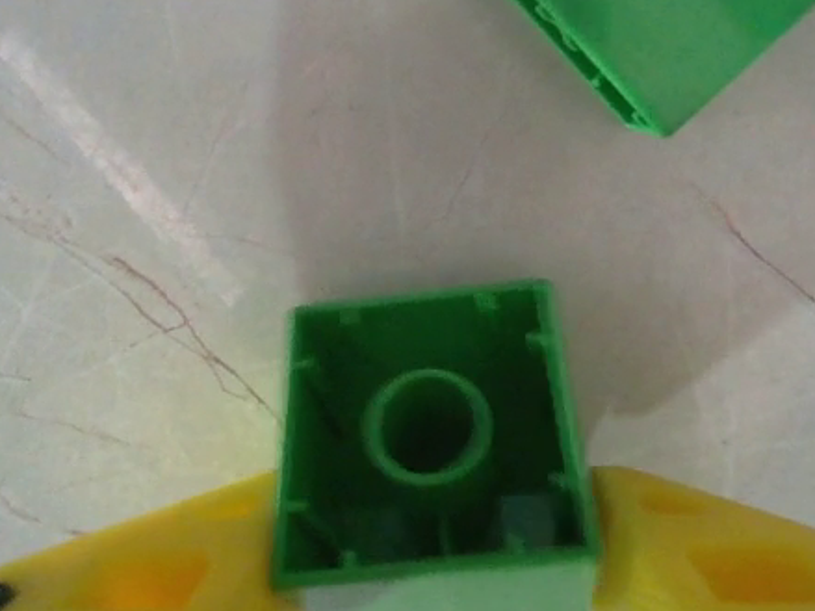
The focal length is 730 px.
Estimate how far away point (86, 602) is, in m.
0.07
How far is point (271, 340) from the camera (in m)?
0.10
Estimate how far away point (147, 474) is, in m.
0.10
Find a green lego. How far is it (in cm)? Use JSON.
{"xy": [437, 507], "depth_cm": 7.8}
